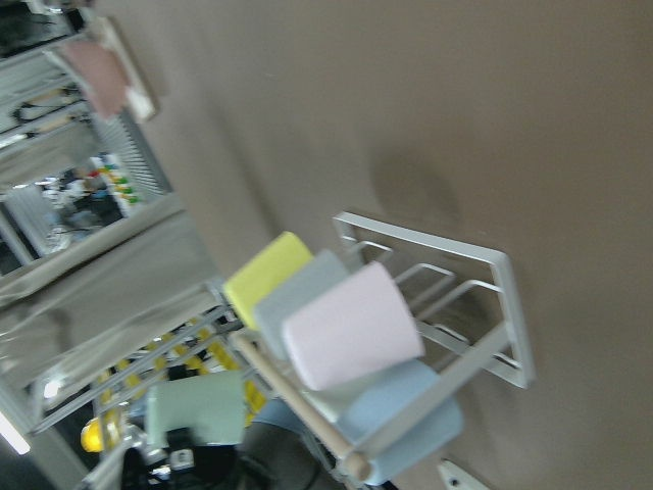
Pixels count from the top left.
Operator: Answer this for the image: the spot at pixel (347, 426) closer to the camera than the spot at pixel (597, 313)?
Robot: No.
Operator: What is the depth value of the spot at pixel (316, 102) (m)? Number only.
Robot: 0.457
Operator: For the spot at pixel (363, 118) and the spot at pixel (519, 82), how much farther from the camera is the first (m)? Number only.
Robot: 0.145
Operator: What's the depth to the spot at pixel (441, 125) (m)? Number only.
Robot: 0.331
